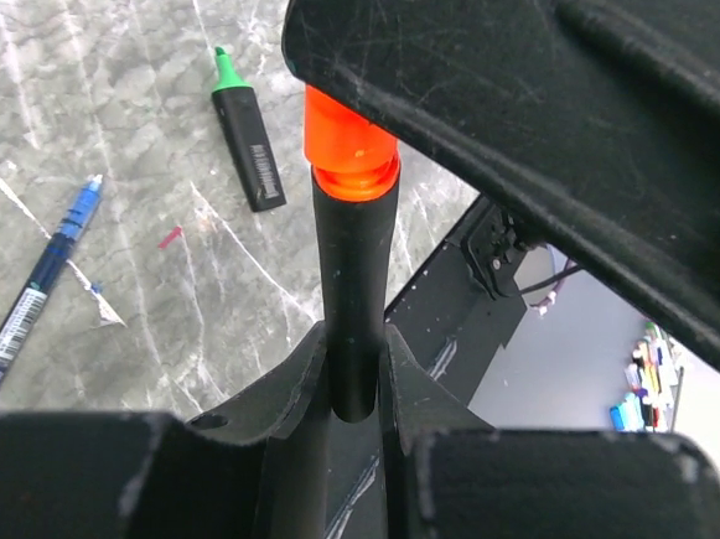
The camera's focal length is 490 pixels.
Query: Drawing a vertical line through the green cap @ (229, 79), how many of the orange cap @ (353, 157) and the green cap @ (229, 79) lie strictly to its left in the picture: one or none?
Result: none
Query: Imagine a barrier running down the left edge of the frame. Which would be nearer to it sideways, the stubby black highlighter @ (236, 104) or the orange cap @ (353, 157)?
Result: the stubby black highlighter
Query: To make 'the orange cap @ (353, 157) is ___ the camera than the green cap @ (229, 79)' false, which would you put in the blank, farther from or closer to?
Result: farther from
